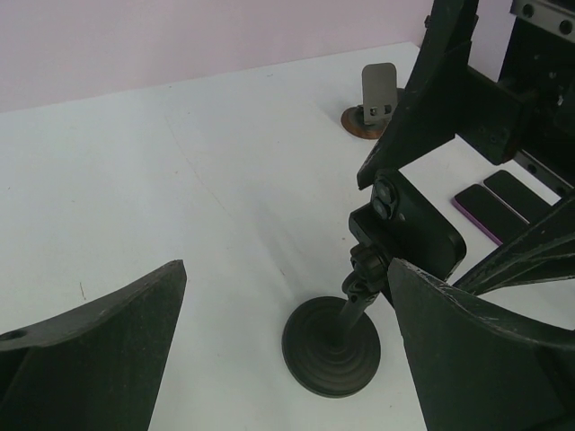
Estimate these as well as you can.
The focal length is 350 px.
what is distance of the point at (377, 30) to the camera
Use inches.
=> 32.9 in
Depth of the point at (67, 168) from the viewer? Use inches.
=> 20.5 in
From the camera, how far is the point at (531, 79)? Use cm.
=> 18.8 cm
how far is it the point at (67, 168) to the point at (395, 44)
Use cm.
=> 79.7 cm
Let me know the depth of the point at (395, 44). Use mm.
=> 890 mm
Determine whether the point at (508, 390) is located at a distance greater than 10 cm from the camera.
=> no
